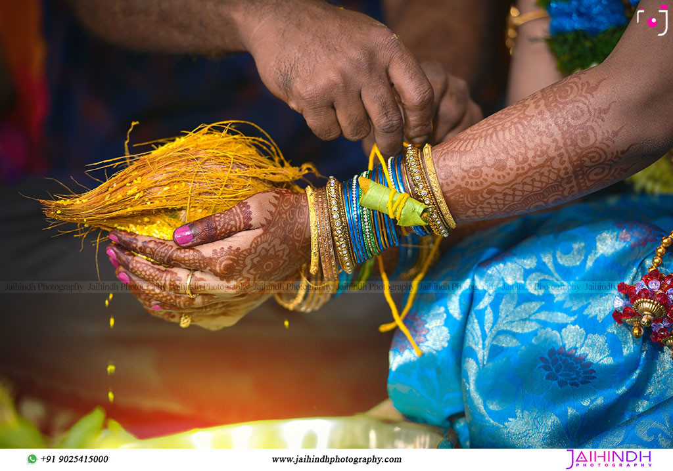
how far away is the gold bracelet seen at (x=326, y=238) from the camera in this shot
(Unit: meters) The camera is 0.450 m from the gold bracelet seen at (x=326, y=238).
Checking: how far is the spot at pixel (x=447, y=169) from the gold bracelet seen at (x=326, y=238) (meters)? I'd say 0.093 m.
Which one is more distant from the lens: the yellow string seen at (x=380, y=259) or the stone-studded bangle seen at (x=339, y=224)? The yellow string, by depth.
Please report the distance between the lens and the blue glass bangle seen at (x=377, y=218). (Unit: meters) Roughly 0.450 m.
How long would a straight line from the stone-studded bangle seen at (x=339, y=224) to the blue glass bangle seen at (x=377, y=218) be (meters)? About 0.027 m.
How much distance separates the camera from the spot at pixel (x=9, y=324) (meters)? Approximately 0.523 m.
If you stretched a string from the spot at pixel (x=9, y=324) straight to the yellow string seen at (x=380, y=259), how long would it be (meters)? They're about 0.297 m apart.
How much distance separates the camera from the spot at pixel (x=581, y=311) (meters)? Roughly 0.458 m.
